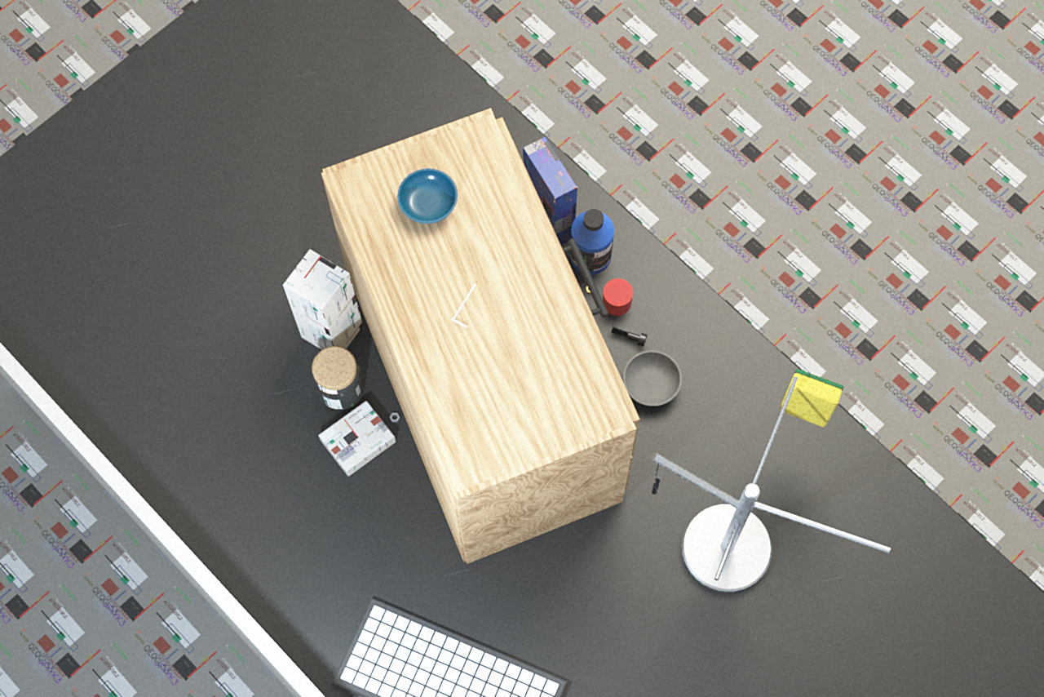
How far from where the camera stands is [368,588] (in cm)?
240.0

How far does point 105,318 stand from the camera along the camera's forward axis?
2549 millimetres

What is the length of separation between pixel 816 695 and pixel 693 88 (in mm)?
1522

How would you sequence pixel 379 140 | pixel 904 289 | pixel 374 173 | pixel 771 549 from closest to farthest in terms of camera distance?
1. pixel 374 173
2. pixel 771 549
3. pixel 379 140
4. pixel 904 289

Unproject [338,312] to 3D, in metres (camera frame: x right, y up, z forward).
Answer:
(-0.262, 0.051, 2.407)

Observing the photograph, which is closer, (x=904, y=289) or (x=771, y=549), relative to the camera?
(x=771, y=549)

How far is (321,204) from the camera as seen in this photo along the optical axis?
2615 mm

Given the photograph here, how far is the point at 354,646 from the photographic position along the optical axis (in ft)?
7.733

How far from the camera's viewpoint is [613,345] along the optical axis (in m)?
2.529

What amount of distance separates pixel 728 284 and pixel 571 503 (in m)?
1.095

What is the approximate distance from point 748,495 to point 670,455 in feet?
1.138

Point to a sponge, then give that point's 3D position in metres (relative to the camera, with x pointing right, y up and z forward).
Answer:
(812, 397), at (0.388, -0.066, 2.242)

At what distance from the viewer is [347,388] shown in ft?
7.946

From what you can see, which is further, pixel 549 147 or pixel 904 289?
pixel 904 289

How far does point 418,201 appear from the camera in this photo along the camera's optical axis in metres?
2.231

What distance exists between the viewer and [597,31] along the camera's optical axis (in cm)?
352.0

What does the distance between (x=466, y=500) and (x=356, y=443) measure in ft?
1.247

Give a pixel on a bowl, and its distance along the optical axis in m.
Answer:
[427, 196], 2.233 m

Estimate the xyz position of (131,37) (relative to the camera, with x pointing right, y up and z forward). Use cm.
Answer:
(-81.8, 65.0, 352.1)
